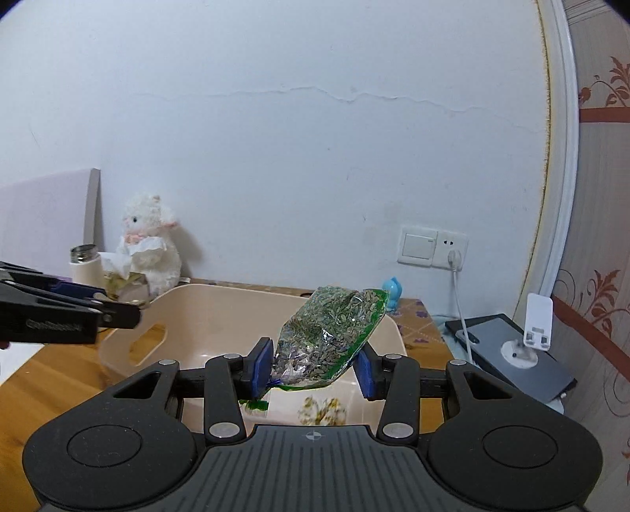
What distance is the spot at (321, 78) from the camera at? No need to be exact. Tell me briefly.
I'd say 21 inches.

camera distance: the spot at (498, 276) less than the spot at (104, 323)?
Nope.

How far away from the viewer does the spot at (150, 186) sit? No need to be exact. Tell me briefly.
The camera is 25 inches from the spot at (150, 186).

